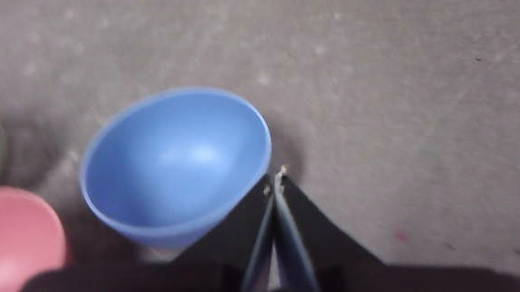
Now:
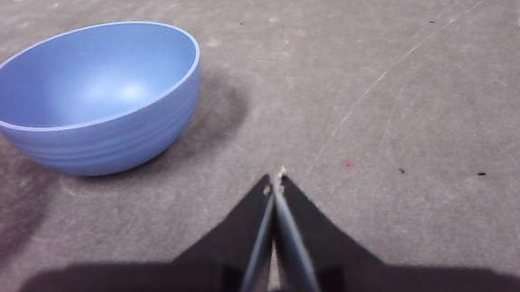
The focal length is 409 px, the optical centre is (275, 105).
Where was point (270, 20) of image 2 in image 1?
[317, 51]
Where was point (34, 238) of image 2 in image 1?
out of view
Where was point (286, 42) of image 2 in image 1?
[334, 81]
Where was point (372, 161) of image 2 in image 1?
[424, 234]
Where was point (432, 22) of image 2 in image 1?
[478, 59]
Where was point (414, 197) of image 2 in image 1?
hidden
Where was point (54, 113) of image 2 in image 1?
[135, 175]
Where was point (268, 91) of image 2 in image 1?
[321, 144]
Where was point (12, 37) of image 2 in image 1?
[72, 65]
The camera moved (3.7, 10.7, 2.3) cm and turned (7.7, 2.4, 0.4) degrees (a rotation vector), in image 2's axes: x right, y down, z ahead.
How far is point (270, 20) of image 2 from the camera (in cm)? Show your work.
Match in image 1: (317, 51)
Lens distortion: small
With the camera's turn undone = (317, 51) rotated by (-7.7, -2.4, -0.4) degrees = (299, 106)
Parallax in y = 106 - 20 = 86 px
Pixels from centre = 106 - 105 = 1 px
Depth = (focal length * move down - pixels from centre * move ahead) / parallax = (409 * 10.7 - 1 * 2.3) / 86 = (4376.3 - 2.3) / 86 = 4374 / 86 = 50.9 cm
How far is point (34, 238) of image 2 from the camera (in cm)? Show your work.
Match in image 1: out of view, so can't triangulate
Estimated depth ≈ 26.3 cm
